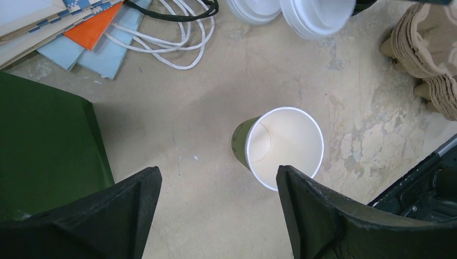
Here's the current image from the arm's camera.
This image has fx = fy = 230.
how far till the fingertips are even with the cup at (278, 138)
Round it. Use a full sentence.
The cup at (278, 138) lies ahead of the gripper tips, along the gripper axis, by 0.13 m.
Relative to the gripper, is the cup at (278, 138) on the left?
Nope
